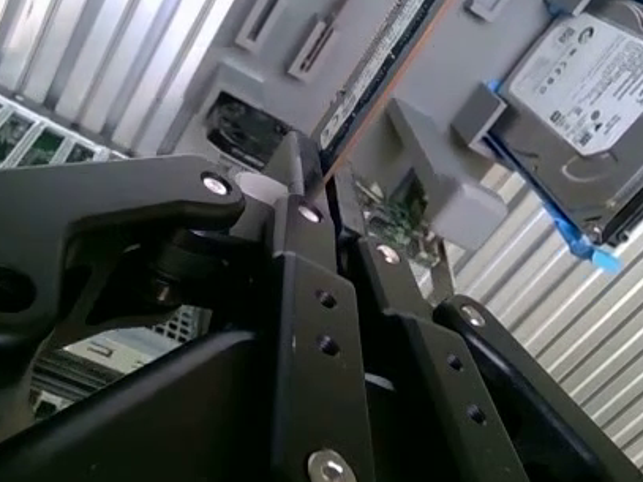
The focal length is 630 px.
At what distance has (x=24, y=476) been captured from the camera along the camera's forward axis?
0.182 feet

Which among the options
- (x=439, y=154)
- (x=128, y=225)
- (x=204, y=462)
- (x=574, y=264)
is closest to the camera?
(x=204, y=462)

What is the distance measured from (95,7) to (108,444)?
35.3 centimetres

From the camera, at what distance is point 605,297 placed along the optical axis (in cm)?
51.8

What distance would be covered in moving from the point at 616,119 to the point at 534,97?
0.066 meters

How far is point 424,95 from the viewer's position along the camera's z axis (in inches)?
15.83

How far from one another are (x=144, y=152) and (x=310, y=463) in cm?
37.3

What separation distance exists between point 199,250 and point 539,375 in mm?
62

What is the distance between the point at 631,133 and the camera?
0.294m

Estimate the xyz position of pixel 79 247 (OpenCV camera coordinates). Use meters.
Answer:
(-0.033, 0.001, 0.082)

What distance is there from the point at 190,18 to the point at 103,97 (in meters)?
0.077

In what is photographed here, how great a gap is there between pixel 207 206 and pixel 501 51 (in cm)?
33.9

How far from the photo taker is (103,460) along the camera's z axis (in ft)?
0.200

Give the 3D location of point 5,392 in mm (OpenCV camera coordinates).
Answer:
(-34, 16, 66)

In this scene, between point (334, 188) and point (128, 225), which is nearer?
point (128, 225)

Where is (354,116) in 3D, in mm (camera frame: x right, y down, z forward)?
(8, -29, 144)

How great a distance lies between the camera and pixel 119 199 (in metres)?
0.088

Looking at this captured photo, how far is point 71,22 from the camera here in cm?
36.0

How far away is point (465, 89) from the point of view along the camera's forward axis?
402 mm

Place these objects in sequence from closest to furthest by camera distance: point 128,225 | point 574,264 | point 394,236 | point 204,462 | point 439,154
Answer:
point 204,462 → point 128,225 → point 439,154 → point 394,236 → point 574,264

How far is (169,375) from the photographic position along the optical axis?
75mm

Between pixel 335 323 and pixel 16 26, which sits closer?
pixel 335 323

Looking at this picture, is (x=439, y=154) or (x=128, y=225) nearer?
(x=128, y=225)
